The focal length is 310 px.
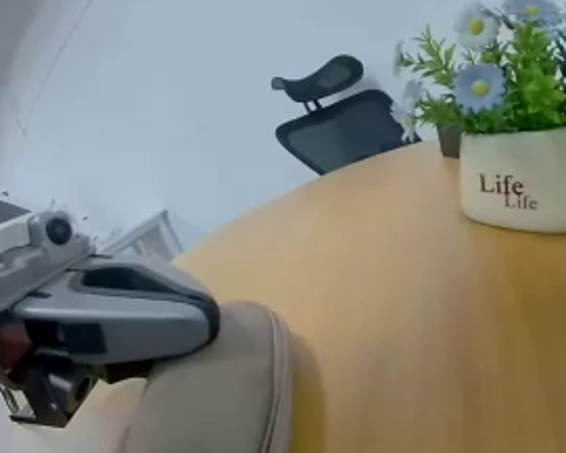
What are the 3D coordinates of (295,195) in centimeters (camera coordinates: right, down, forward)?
(2.7, -6.8, 70.5)

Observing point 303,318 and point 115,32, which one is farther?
point 115,32

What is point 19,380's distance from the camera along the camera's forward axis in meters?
0.127

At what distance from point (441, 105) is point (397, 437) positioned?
0.263 meters

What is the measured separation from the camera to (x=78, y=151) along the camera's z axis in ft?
7.345

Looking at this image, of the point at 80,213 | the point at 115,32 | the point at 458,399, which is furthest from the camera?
the point at 80,213

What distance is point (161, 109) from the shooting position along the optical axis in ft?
5.805

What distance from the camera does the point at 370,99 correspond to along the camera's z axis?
1224 mm

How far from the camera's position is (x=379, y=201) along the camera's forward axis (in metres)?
0.445

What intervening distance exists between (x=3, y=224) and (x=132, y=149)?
6.868 feet

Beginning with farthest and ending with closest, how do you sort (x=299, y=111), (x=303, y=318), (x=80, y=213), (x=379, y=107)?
1. (x=80, y=213)
2. (x=299, y=111)
3. (x=379, y=107)
4. (x=303, y=318)

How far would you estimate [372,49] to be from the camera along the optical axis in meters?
1.209

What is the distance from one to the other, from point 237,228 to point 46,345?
1.638 ft

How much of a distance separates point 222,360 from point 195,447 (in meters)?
0.044

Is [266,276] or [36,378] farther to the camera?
[266,276]

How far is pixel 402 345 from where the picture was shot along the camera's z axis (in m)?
0.178

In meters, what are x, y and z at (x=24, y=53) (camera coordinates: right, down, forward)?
(-2.002, -1.569, 2.064)

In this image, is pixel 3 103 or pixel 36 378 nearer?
pixel 36 378

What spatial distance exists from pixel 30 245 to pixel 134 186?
85.60 inches

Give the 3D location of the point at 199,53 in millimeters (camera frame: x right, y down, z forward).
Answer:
(-386, -879, 1530)

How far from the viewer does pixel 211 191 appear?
186.2 centimetres

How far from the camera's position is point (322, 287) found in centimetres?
28.2

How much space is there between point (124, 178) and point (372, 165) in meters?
1.981
